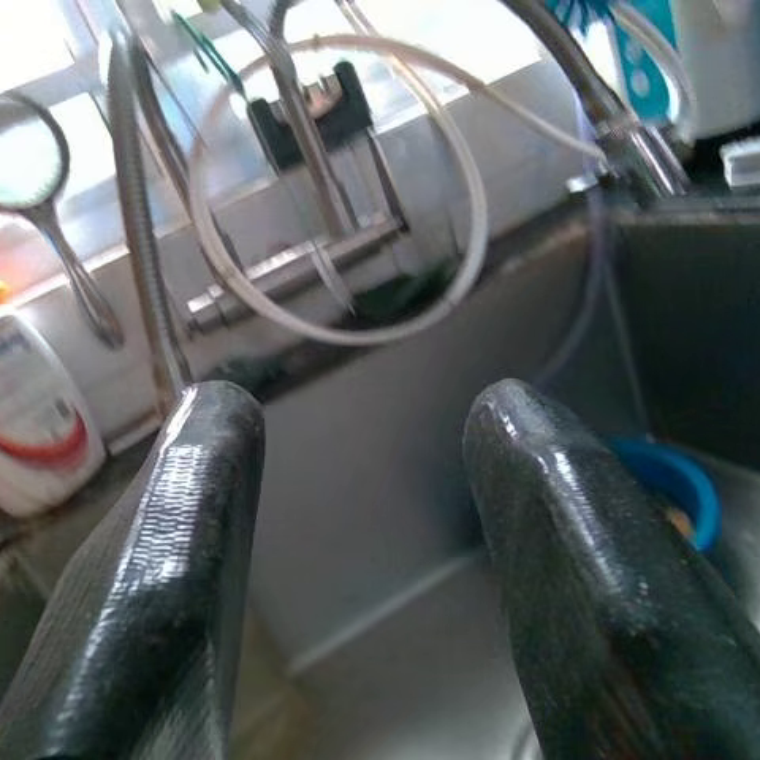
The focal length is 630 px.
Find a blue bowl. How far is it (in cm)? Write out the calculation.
Pixel: (662, 467)
Edges: (661, 493), (696, 464)
Size in the image = sqrt((696 - 661)^2 + (493 - 464)^2) = 45 px
Actual size: about 3.5 cm
Depth = focal length * actual size / size in the image = 630 * 3.5 / 45 = 49.0 cm
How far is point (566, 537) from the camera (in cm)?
6.5
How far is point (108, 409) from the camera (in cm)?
48.5
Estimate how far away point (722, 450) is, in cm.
51.0
